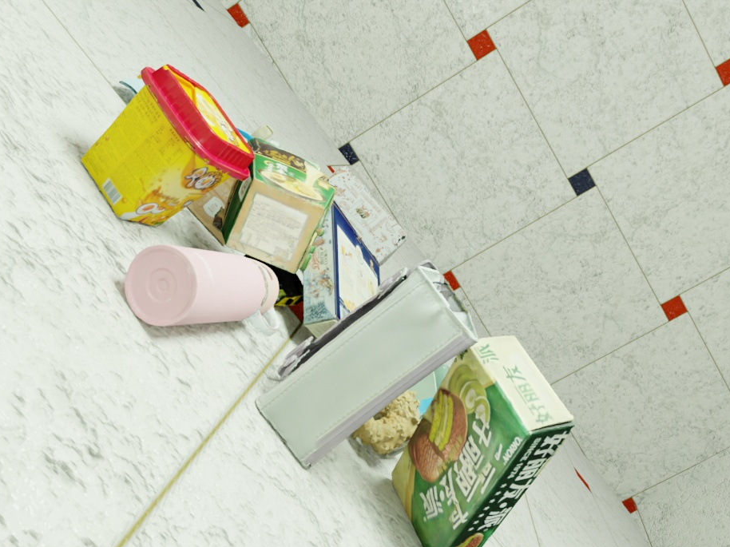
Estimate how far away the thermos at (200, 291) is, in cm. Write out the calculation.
Opposite edges: (123, 287), (279, 287)
True size across the view: about 14.2 cm
Apparent size = 279 - 123 = 156 px
Focal length: about 730 px
Depth = focal length * true size / apparent size = 730 * 14.2 / 156 = 66.4 cm
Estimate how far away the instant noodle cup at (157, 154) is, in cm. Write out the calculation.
Opposite edges: (142, 69), (224, 181)
True size across the view: about 13.3 cm
Apparent size = sqrt((224 - 142)^2 + (181 - 69)^2) = 139 px
Depth = focal length * true size / apparent size = 730 * 13.3 / 139 = 69.8 cm
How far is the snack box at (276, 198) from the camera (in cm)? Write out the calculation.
Opposite edges: (297, 155), (256, 259)
True size across the view: about 11.9 cm
Apparent size = sqrt((297 - 256)^2 + (259 - 155)^2) = 112 px
Depth = focal length * true size / apparent size = 730 * 11.9 / 112 = 77.6 cm
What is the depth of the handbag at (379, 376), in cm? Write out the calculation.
Opposite edges: (274, 431), (455, 295)
True size across the view: about 21.7 cm
Apparent size = sqrt((455 - 274)^2 + (431 - 295)^2) = 226 px
Depth = focal length * true size / apparent size = 730 * 21.7 / 226 = 70.1 cm
